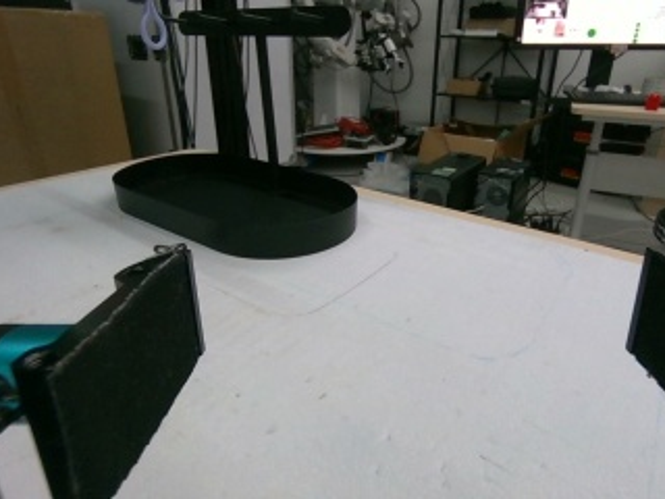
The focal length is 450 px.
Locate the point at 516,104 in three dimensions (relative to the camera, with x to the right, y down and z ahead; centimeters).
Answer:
(119.0, -93.5, 283.1)

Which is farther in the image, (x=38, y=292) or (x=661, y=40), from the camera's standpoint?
(x=661, y=40)

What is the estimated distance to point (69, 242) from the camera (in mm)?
426

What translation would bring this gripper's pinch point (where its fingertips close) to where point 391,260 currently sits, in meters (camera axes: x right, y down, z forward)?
(0.033, 0.003, 0.268)

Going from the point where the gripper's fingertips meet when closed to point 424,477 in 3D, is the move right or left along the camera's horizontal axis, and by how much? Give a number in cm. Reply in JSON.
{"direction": "right", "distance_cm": 2.3}

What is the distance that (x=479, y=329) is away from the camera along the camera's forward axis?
0.943 feet

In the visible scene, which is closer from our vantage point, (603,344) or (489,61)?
(603,344)

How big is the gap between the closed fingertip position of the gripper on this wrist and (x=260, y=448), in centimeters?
14.0

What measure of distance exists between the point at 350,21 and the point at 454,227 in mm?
209

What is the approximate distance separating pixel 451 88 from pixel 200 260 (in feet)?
9.699

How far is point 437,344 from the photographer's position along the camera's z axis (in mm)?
275

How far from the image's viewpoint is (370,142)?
117.03 inches

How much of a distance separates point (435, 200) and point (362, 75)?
200.2 cm

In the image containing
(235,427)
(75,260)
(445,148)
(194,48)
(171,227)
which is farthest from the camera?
(445,148)

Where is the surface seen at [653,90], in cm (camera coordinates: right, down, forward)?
(104.3, -51.8, 138.3)

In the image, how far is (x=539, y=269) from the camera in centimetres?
35.8

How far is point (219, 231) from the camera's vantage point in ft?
1.278

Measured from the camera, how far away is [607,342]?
0.271 m

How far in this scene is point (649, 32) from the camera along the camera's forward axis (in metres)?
1.328

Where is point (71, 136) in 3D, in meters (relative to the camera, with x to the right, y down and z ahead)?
(-1.033, -0.451, 1.866)

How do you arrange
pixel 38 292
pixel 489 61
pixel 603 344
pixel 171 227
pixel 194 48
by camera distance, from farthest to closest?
pixel 489 61
pixel 194 48
pixel 171 227
pixel 38 292
pixel 603 344

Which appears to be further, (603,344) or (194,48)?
(194,48)

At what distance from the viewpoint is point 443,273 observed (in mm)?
357

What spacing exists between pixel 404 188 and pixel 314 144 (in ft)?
2.303

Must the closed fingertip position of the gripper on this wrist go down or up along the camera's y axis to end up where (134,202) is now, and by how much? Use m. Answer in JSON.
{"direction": "up", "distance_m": 0.053}

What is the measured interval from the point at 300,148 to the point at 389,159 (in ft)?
2.013

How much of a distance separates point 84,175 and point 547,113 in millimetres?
2533
